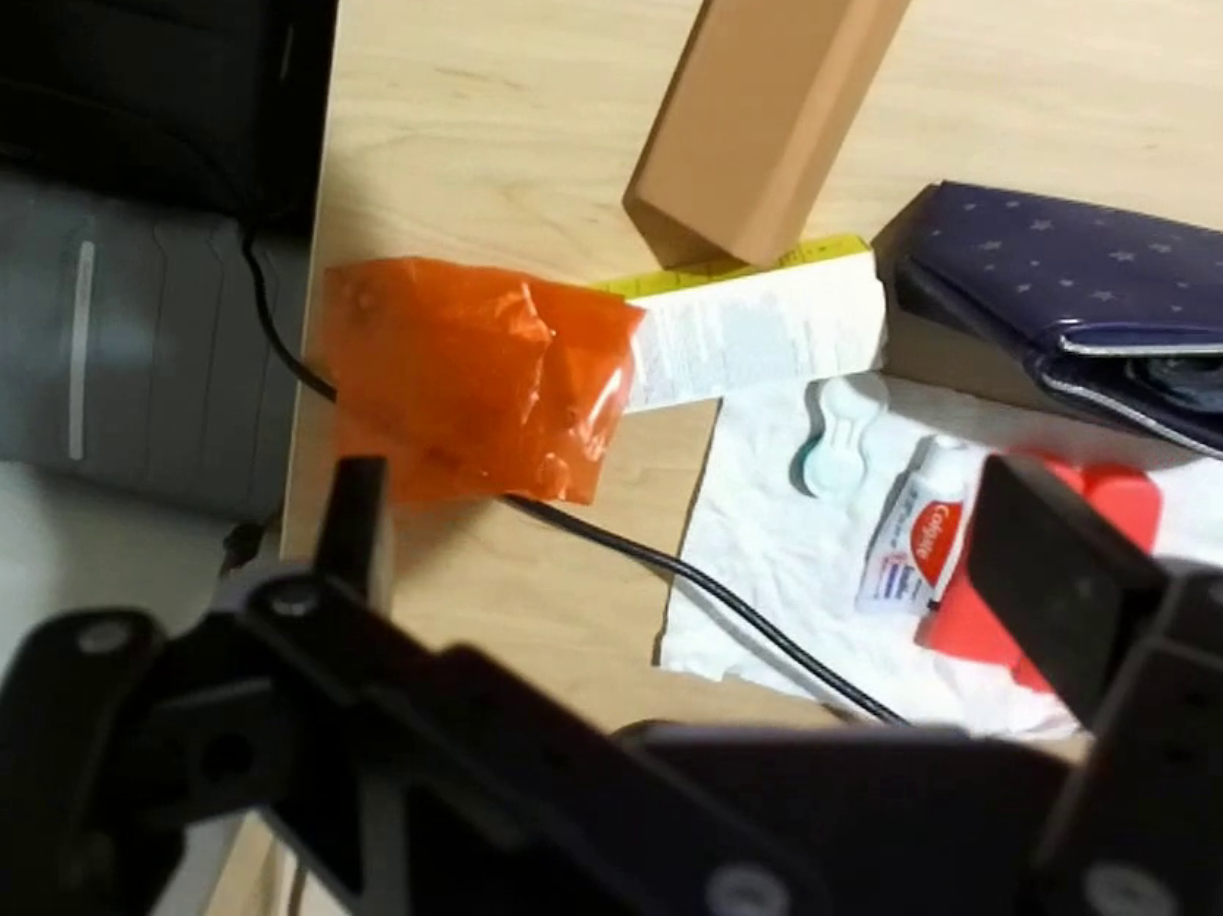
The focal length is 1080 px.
Check whether the orange plastic bag measures more than 7.4 cm from side to side.
(1) Yes
(2) No
1
